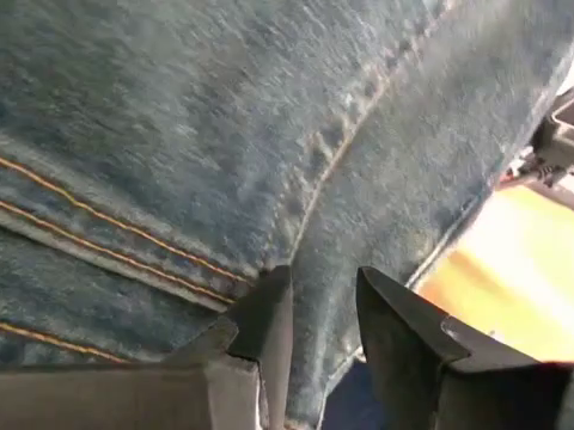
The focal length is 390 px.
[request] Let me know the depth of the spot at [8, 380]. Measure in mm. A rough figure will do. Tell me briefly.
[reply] It's about 36 mm away.
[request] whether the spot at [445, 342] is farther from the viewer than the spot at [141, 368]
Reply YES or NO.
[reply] YES
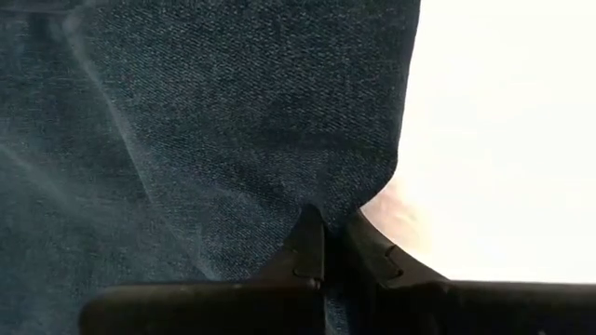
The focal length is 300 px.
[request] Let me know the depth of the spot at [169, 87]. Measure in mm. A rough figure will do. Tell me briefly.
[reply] It's about 115 mm away.
